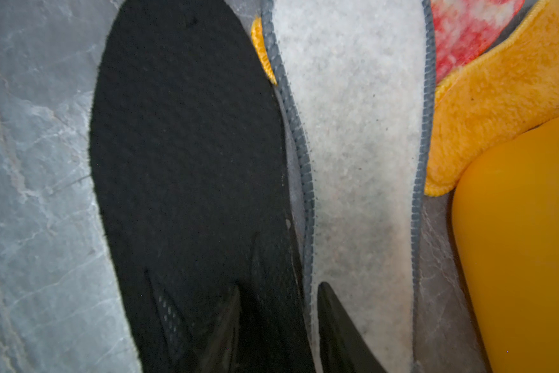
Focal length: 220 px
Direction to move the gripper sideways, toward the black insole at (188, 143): left.
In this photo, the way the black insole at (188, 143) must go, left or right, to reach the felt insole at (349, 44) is right.
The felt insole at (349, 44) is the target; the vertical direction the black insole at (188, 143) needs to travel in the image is up.
